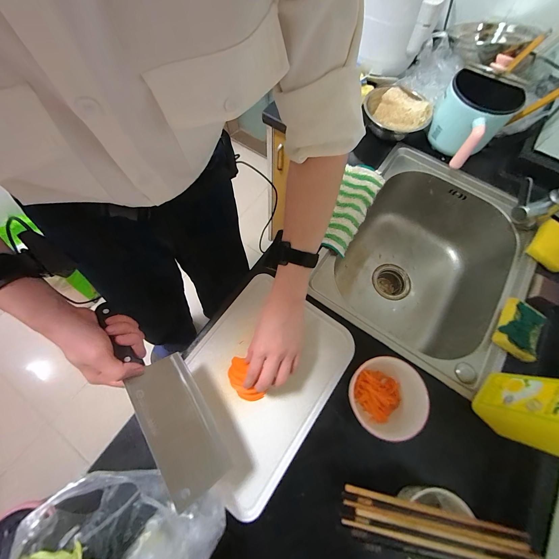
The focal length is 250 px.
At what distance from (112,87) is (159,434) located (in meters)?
0.362

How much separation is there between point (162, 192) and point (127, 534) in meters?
0.453

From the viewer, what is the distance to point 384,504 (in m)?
0.334

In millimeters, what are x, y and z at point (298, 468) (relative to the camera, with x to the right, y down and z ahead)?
(31, 304, 405)

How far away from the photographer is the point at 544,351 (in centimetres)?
47.1

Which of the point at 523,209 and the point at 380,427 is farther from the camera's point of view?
the point at 523,209

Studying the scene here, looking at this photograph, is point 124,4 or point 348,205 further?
point 348,205

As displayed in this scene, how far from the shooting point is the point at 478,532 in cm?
32.6

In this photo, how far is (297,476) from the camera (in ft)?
1.311

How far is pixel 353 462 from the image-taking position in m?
0.401

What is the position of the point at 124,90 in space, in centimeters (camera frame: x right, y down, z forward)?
(-12.0, -14.6, 19.4)

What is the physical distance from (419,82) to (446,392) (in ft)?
2.666

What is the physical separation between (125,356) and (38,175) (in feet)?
0.747

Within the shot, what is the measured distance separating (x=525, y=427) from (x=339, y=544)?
12.35 inches

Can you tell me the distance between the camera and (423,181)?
675 millimetres

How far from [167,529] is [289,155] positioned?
0.508 m

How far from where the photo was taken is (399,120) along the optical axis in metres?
0.640

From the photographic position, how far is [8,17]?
0.143 m

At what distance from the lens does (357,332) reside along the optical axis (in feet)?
1.560

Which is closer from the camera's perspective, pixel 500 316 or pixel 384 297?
pixel 500 316

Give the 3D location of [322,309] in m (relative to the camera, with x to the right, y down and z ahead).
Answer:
(0.084, 0.059, 0.492)

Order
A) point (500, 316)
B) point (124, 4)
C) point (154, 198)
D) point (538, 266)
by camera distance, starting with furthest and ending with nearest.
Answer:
point (538, 266) → point (500, 316) → point (154, 198) → point (124, 4)

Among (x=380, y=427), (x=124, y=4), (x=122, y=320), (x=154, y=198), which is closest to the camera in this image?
(x=124, y=4)
